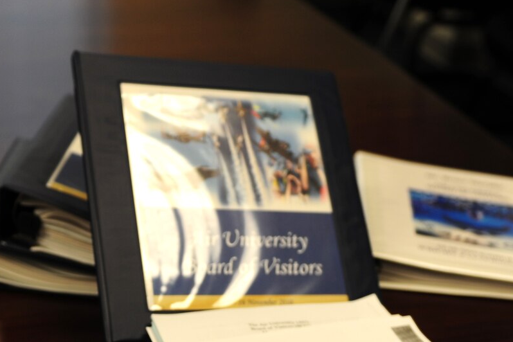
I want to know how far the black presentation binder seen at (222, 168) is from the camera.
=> 1.169 metres
